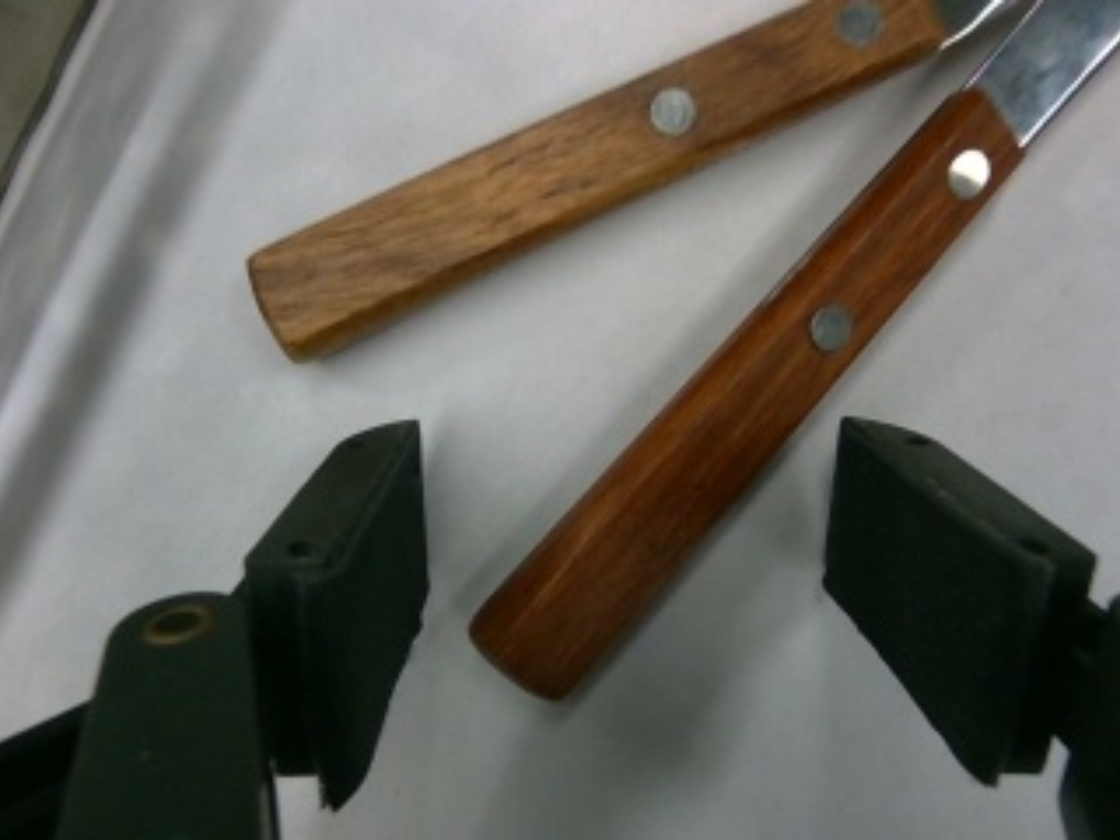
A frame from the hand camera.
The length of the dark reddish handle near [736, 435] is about ten centimetres.
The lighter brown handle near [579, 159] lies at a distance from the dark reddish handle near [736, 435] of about four centimetres.
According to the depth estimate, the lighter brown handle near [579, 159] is ten centimetres from the camera.
